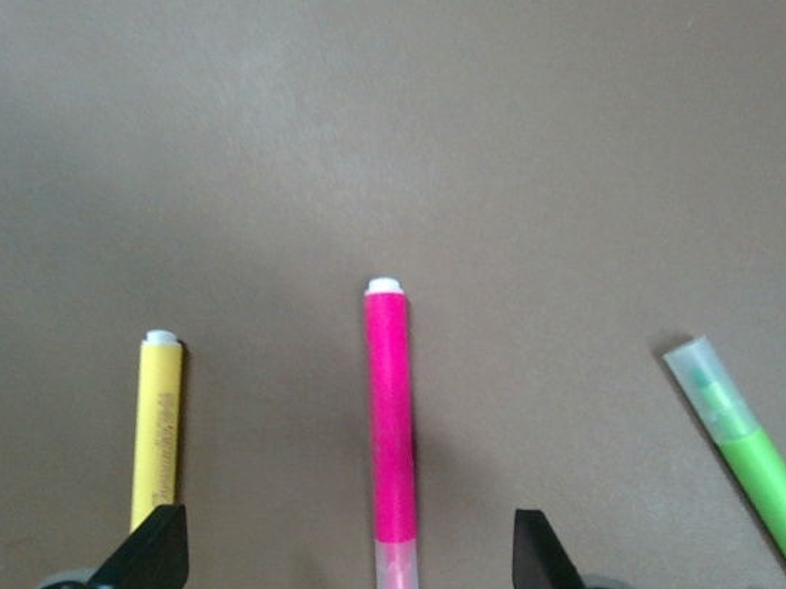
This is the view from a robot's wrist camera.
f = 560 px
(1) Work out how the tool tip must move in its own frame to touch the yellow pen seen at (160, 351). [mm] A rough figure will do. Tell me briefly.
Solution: It's 80mm left, 49mm up and 61mm forward in the gripper's frame.
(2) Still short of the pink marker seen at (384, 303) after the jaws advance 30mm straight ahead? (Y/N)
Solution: Y
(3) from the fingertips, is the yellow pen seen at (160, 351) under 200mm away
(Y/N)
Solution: Y
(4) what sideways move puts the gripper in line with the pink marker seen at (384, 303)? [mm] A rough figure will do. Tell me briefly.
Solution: It's 9mm right.
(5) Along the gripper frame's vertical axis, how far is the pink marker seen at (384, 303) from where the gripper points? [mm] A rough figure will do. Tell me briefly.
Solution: Move the gripper 69mm up.
